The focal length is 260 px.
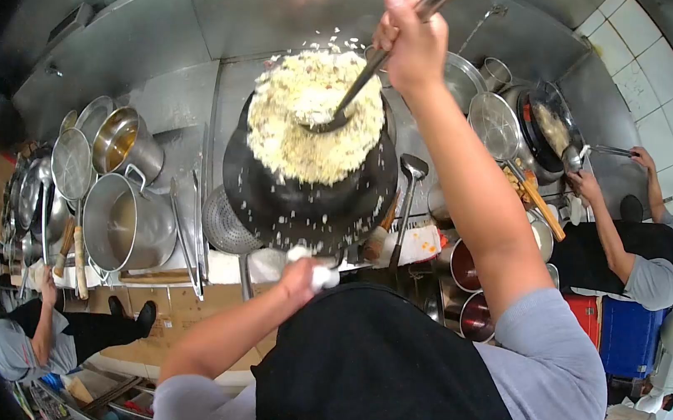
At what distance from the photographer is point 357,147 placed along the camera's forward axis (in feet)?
2.28

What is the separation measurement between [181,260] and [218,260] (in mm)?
143

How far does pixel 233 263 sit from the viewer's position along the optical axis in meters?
0.71

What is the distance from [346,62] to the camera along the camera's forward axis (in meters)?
0.53

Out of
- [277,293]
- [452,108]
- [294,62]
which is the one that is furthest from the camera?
[294,62]

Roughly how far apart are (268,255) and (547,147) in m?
1.30

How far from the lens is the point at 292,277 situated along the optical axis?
0.49 metres

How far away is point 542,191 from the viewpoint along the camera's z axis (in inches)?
39.48

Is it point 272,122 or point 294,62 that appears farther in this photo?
point 272,122

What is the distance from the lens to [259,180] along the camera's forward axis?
680mm

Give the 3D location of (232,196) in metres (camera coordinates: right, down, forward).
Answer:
(-0.262, -0.033, 0.609)

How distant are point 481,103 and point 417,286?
83.9 cm

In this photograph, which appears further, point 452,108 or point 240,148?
point 240,148

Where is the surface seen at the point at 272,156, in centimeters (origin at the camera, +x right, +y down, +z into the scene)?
(-17.7, -14.5, 68.2)

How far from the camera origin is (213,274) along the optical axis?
2.293 feet

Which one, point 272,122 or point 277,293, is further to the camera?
point 272,122

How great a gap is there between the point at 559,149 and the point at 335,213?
1094 mm

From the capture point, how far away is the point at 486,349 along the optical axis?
0.688 feet

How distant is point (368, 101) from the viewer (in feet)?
1.97

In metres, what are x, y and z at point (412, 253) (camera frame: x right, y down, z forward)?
(0.241, 0.140, 0.788)

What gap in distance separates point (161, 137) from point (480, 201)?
1.03m

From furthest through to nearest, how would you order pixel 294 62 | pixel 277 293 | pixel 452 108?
pixel 294 62 → pixel 277 293 → pixel 452 108

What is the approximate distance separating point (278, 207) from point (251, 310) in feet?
1.06
